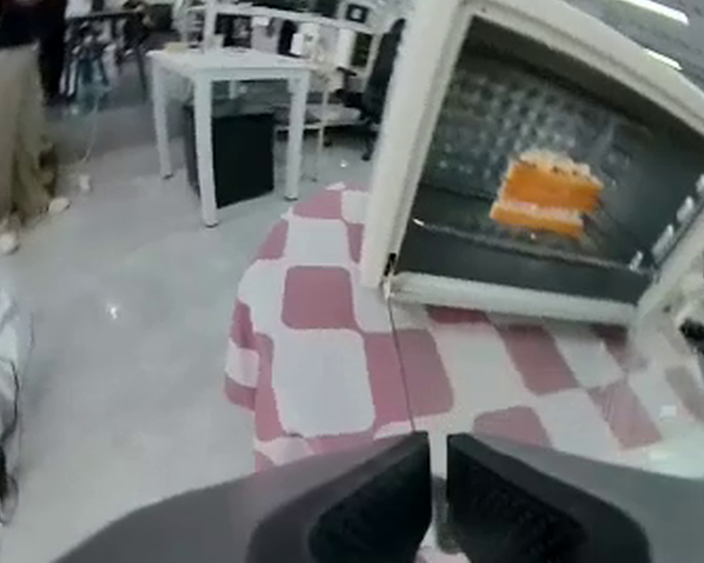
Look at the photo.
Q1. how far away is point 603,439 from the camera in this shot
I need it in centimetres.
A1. 19.9 cm

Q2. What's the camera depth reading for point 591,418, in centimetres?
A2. 21.5 cm

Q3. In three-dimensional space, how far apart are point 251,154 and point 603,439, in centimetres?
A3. 187.0 cm

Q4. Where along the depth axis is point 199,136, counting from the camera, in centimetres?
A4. 129.8 cm

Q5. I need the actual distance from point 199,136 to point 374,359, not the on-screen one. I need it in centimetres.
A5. 142.4 cm

